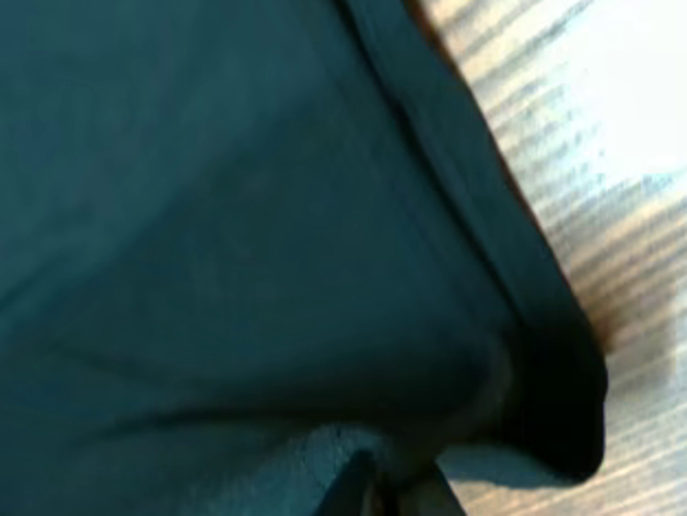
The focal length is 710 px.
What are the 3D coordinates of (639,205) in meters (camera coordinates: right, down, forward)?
(0.074, -0.013, 0.173)

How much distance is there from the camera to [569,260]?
0.614 ft

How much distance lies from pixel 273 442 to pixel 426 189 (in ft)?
0.39

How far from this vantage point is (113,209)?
28.8 cm

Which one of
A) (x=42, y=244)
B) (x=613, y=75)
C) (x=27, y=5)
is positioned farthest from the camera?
(x=42, y=244)

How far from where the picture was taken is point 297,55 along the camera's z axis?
221 mm

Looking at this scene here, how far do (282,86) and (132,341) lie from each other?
0.445 ft

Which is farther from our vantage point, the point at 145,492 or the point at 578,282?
the point at 145,492

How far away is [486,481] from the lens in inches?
8.27

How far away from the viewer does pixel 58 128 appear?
0.973ft

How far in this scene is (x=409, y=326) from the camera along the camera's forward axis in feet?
0.73

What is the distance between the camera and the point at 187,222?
0.876ft

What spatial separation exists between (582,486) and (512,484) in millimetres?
20

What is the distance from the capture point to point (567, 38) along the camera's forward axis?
173 millimetres

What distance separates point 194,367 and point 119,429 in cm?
6.3

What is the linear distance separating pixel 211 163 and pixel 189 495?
140 mm

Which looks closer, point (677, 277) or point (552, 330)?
point (677, 277)

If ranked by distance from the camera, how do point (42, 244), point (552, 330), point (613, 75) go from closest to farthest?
point (613, 75) < point (552, 330) < point (42, 244)

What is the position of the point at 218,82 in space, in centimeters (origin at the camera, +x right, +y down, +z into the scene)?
(-4.2, -5.9, 24.2)

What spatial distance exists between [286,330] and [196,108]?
8.4 cm

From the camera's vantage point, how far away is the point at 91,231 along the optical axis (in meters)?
0.30

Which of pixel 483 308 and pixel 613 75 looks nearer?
pixel 613 75

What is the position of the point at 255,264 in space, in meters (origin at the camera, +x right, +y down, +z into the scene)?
(-0.030, 0.002, 0.252)
